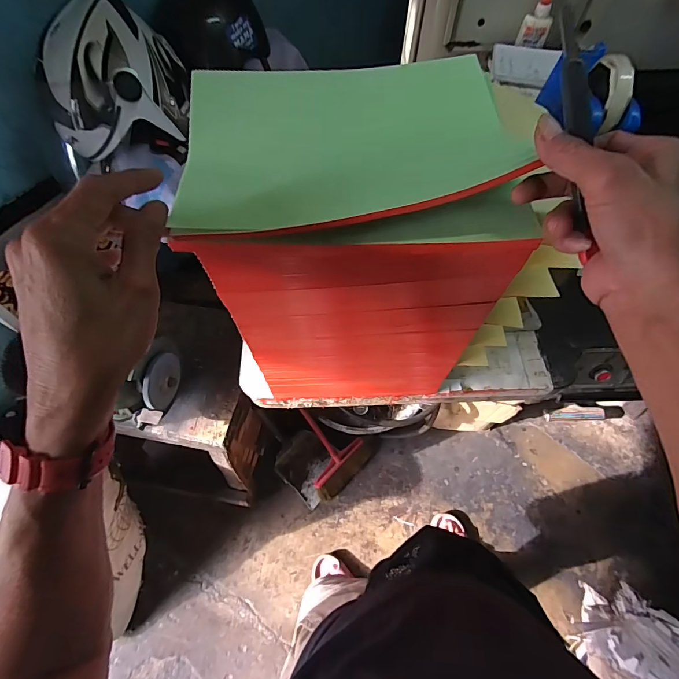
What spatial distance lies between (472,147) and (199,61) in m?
0.697

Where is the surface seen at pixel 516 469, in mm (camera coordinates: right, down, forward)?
(687, 503, 1479)

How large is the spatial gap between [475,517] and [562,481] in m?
0.379

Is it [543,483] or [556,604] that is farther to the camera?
[543,483]

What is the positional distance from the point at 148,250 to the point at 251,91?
0.775 ft

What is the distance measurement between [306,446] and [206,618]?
0.636 meters

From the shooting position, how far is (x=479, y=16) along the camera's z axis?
2.021ft

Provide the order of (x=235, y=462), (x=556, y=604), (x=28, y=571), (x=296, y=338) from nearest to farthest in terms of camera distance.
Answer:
(x=28, y=571)
(x=296, y=338)
(x=235, y=462)
(x=556, y=604)

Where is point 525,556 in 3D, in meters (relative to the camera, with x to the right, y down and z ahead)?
(0.655, 0.763, 1.346)

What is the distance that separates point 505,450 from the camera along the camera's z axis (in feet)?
4.930

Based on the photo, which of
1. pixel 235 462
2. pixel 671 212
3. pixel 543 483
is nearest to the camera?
pixel 671 212

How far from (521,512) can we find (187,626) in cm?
122.2

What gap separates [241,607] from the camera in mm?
1280

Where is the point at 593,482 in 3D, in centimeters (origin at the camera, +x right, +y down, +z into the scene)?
(95.5, 53.8, 143.4)

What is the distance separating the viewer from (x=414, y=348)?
519mm

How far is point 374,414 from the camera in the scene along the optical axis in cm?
114.6

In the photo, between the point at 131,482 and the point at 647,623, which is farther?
the point at 131,482

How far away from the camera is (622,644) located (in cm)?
103.9

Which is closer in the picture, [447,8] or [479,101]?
[479,101]

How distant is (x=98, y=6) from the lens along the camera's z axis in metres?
0.620

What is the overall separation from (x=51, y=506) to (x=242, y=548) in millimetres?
1308

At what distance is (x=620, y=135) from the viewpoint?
0.255 m

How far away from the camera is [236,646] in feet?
4.052
